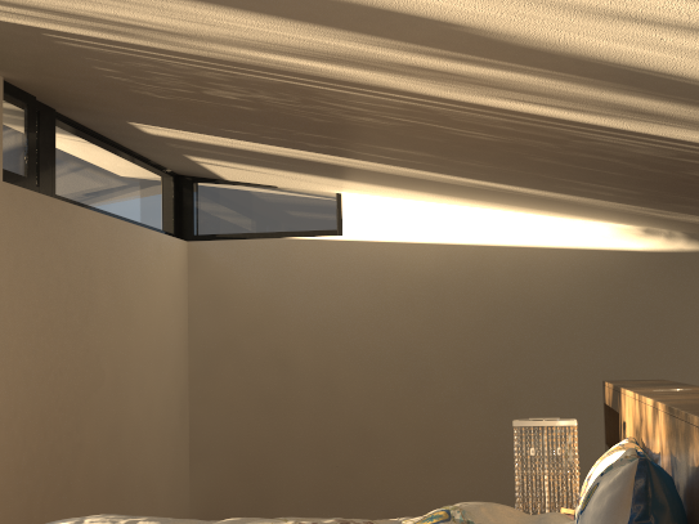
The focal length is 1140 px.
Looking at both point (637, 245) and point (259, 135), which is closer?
point (259, 135)

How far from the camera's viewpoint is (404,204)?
7.90 meters

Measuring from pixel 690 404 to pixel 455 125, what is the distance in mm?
2442

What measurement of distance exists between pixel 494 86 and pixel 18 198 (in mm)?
2533

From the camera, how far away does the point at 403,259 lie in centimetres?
787

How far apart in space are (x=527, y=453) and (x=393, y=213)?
3781 mm

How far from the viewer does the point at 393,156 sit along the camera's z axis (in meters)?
6.13

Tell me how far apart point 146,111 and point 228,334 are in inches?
101

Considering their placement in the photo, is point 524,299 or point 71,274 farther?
point 524,299

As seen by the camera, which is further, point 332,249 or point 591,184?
point 332,249

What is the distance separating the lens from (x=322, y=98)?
16.0 ft

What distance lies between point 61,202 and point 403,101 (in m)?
2.22

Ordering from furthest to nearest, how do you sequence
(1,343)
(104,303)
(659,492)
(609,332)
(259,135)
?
(609,332) > (104,303) > (259,135) > (1,343) > (659,492)

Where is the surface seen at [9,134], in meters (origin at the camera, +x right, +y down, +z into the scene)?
(-1.63, -0.61, 5.54)

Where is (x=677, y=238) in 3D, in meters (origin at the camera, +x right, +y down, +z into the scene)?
(2.21, -0.16, 7.57)

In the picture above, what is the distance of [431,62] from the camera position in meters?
3.99

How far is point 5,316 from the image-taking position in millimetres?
5363

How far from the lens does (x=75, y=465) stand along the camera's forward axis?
239 inches

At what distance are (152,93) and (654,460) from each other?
9.99ft

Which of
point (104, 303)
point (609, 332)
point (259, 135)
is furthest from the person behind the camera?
point (609, 332)

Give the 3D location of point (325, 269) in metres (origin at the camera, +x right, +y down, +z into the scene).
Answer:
(-0.17, 0.05, 7.96)

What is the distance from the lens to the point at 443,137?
5367 millimetres

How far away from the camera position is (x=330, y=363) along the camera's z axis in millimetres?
7897
